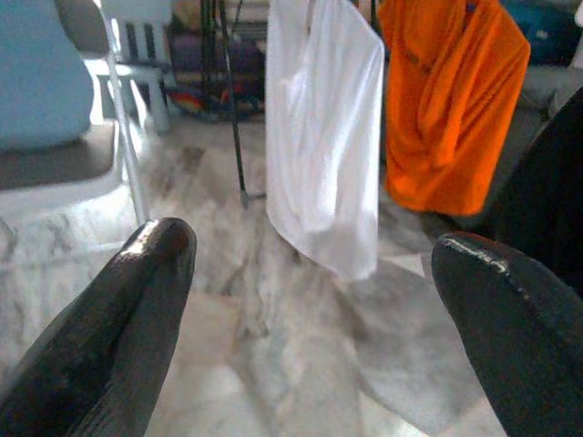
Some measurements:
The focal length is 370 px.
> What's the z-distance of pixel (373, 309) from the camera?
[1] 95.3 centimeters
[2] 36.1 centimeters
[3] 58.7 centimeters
1
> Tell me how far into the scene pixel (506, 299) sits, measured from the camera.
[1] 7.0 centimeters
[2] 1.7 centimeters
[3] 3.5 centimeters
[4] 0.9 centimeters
1
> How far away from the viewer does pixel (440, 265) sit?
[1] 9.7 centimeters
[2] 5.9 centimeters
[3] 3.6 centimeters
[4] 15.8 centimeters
1
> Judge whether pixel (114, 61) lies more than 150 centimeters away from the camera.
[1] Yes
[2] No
2
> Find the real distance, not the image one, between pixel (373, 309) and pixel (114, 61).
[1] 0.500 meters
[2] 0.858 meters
2
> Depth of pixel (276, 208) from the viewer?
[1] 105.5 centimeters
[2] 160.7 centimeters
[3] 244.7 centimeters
1
